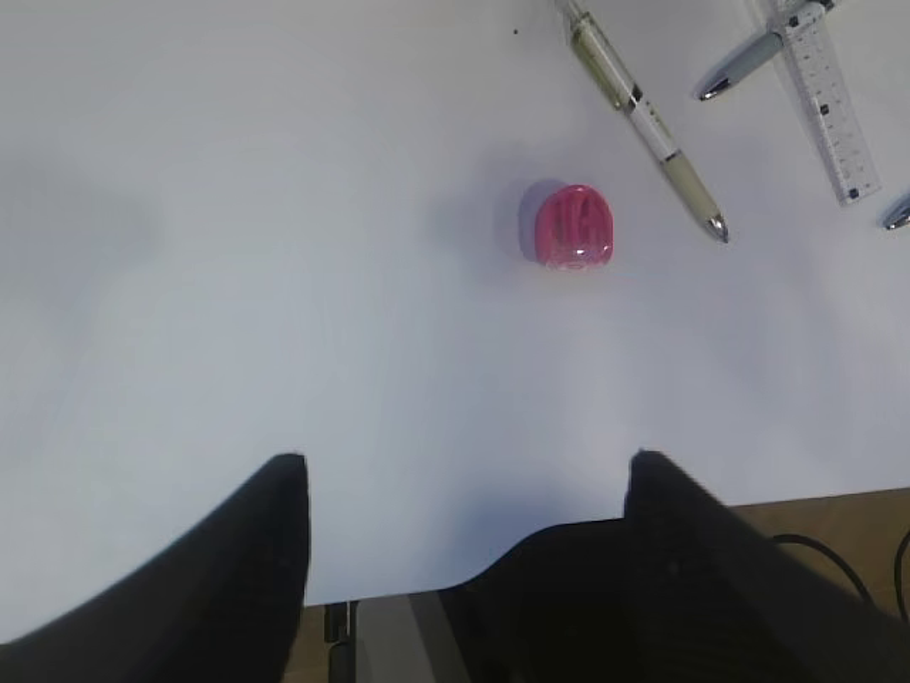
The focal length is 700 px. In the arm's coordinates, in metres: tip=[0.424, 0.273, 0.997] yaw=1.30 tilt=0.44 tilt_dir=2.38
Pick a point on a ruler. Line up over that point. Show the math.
Ruler: pixel (798, 41)
Going straight down, the gripper lands at: (363, 393)
Offset right in the picture ~ 0.232 m
Offset up in the picture ~ 0.188 m
Picture right, in the arm's axes = (cos(yaw), sin(yaw)) = (cos(1.30), sin(1.30)) = (0.267, 0.964)
Picture up, in the arm's axes = (-sin(yaw), cos(yaw)) = (-0.964, 0.267)
Move = offset right * picture right + offset up * picture up = 0.232 * (0.267, 0.964) + 0.188 * (-0.964, 0.267) = (-0.119, 0.274) m
Goal = tip + move = (0.424, 0.273) + (-0.119, 0.274) = (0.305, 0.547) m
Length of the move = sqrt((-0.119)**2 + 0.274**2) = 0.299 m
Lined up already (within 0.02 m)? 0.299 >= 0.02, so no
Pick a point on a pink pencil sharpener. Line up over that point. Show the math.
Pink pencil sharpener: pixel (573, 228)
Going straight down, the gripper lands at: (363, 393)
Offset right in the picture ~ 0.102 m
Offset up in the picture ~ 0.082 m
Picture right, in the arm's axes = (cos(yaw), sin(yaw)) = (cos(1.30), sin(1.30)) = (0.267, 0.964)
Picture up, in the arm's axes = (-sin(yaw), cos(yaw)) = (-0.964, 0.267)
Move = offset right * picture right + offset up * picture up = 0.102 * (0.267, 0.964) + 0.082 * (-0.964, 0.267) = (-0.052, 0.120) m
Goal = tip + move = (0.424, 0.273) + (-0.052, 0.120) = (0.372, 0.393) m
Length of the move = sqrt((-0.052)**2 + 0.120**2) = 0.131 m
Lined up already (within 0.02 m)? 0.131 >= 0.02, so no
